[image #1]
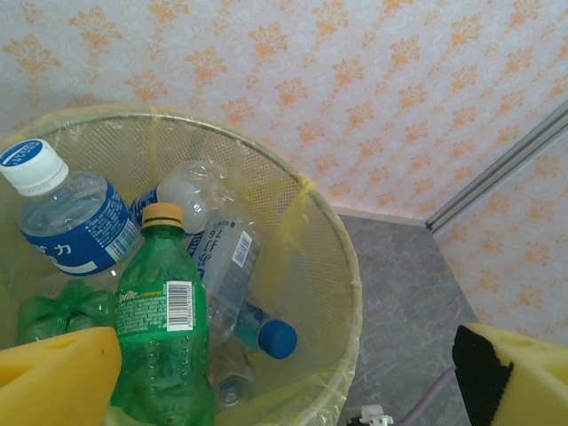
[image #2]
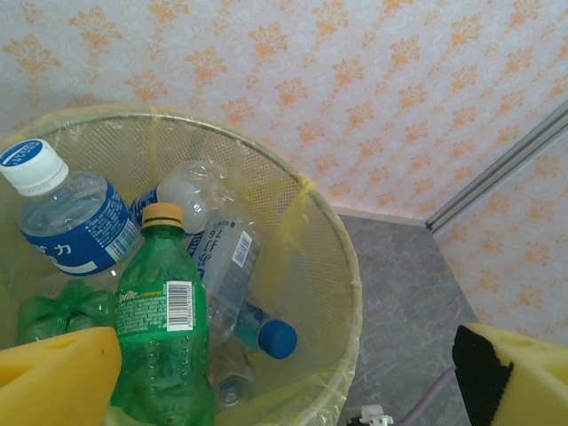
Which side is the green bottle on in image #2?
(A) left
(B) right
(A) left
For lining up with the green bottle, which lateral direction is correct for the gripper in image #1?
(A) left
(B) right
(A) left
